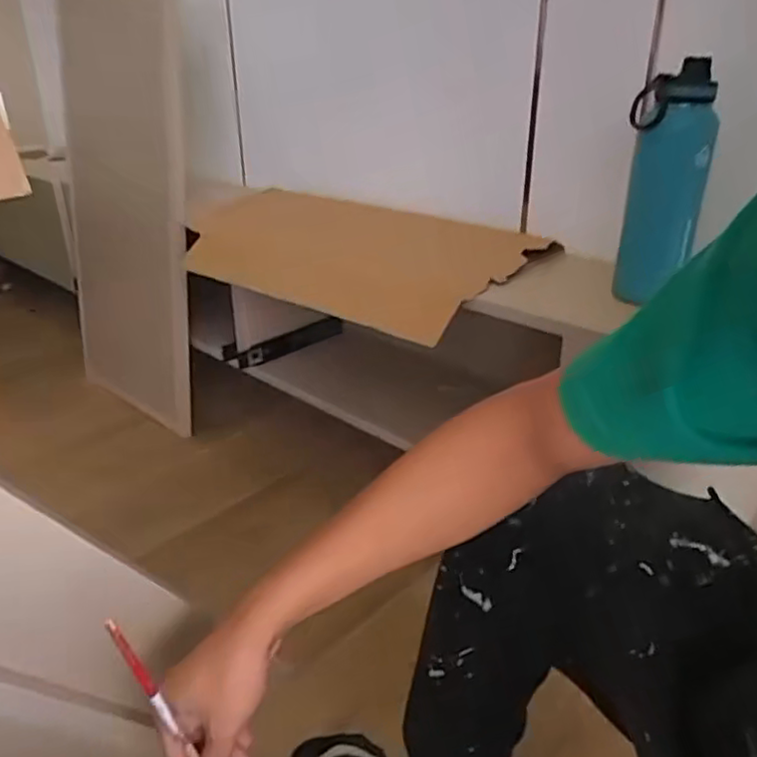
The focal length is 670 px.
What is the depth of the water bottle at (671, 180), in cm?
83.5
